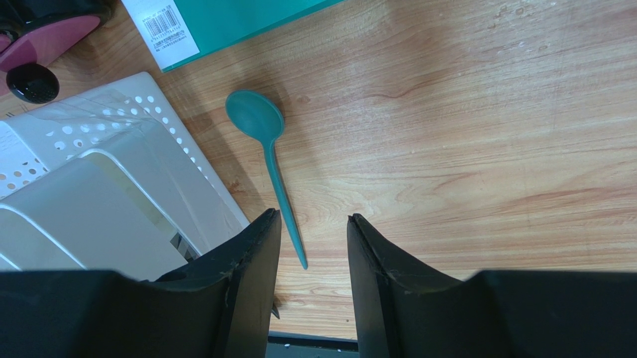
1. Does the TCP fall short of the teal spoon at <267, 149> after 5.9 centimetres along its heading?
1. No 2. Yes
2
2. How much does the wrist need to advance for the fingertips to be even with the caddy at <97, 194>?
1.1 centimetres
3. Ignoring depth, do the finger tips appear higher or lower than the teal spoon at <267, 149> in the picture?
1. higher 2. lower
2
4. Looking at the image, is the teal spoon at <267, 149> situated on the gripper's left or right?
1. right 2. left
2
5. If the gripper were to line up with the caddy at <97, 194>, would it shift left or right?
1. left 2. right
1
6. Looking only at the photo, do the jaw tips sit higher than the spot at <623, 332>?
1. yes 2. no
1
